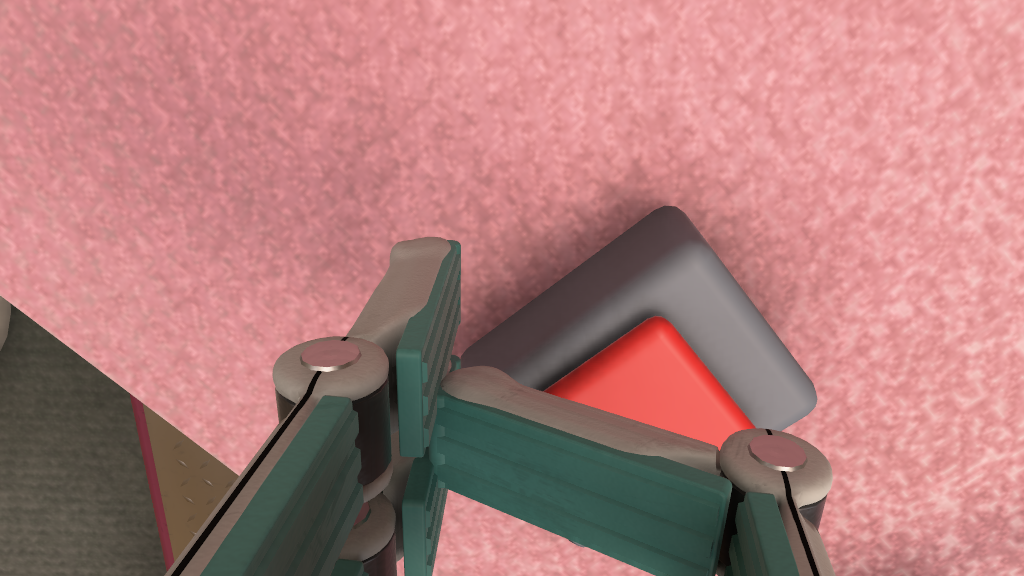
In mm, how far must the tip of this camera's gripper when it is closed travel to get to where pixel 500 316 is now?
73

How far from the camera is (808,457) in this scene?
9.6cm

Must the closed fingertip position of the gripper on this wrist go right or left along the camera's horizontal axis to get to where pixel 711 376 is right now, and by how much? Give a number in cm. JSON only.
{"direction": "right", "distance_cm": 4.8}

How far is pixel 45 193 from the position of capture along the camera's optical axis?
190 mm

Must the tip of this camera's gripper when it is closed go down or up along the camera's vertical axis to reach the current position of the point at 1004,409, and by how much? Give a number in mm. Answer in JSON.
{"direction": "down", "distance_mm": 20}

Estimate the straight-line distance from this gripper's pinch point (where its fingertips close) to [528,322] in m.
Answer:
0.059

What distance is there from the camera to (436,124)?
0.182 m

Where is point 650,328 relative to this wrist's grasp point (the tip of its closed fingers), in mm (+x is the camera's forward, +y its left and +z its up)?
(28, -32, 8)

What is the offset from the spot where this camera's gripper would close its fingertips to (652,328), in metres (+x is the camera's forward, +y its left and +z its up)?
(0.028, -0.033, 0.009)

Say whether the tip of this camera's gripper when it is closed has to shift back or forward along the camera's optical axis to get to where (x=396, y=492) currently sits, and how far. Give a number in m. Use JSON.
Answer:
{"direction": "back", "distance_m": 0.019}

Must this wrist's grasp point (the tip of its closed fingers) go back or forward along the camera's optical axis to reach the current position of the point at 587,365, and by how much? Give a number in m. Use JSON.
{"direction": "forward", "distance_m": 0.034}

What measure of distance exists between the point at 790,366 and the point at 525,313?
0.071m

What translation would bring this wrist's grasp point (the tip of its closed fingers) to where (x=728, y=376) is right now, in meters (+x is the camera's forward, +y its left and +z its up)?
(0.040, -0.054, -0.004)

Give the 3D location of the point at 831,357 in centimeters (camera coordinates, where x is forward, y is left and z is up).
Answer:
(20.8, -9.6, -2.1)

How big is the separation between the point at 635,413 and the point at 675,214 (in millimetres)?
54

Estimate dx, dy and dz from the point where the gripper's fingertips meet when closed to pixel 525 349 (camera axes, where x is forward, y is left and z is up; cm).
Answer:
(4.6, -0.4, 0.2)

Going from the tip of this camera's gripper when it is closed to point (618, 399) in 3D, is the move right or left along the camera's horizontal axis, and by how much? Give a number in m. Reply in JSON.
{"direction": "right", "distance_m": 0.026}

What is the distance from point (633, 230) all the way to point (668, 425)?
54mm

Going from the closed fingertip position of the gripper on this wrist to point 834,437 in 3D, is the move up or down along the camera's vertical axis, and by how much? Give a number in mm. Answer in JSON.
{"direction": "down", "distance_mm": 29}

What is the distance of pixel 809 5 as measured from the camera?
0.170 meters
